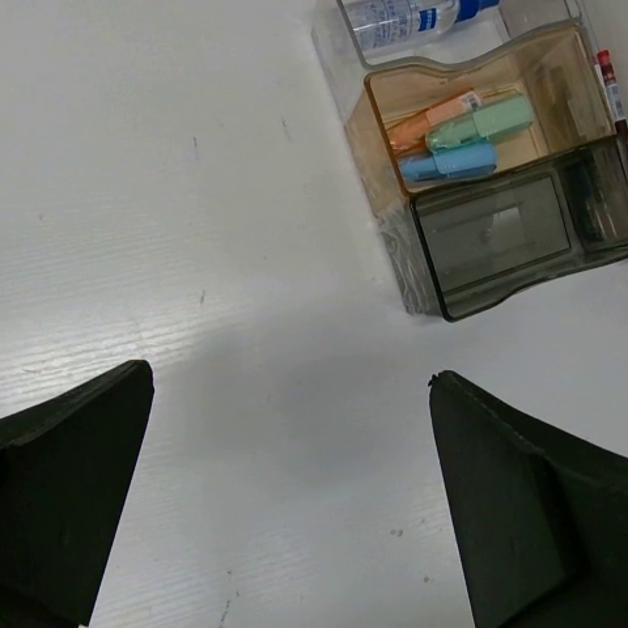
How far to the left or right of where the gripper is pointing is the white blue-capped bottle at <385, 25>? I need to move sideways to line up with the white blue-capped bottle at <385, 25>, and the move is 5.6cm to the right.
